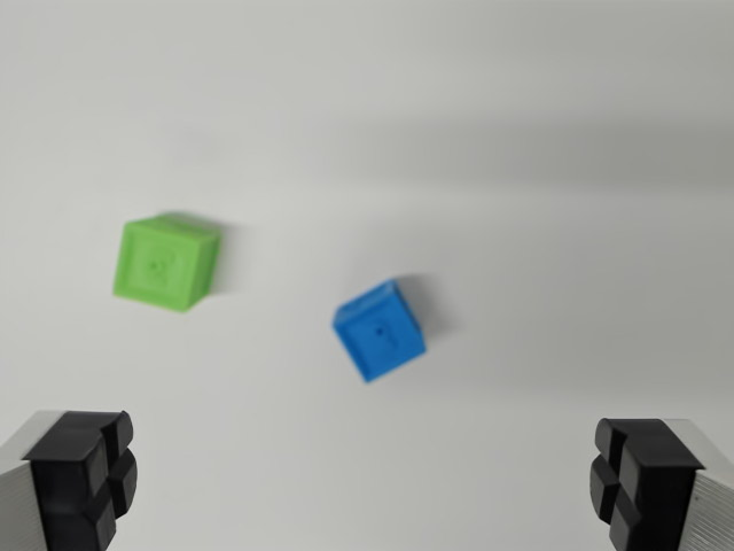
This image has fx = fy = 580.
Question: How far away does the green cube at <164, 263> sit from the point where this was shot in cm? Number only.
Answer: 42.5

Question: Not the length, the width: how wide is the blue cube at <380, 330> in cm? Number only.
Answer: 5.6

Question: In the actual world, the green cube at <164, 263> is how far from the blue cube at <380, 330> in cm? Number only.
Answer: 16.5

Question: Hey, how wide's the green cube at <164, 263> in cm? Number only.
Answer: 7.6

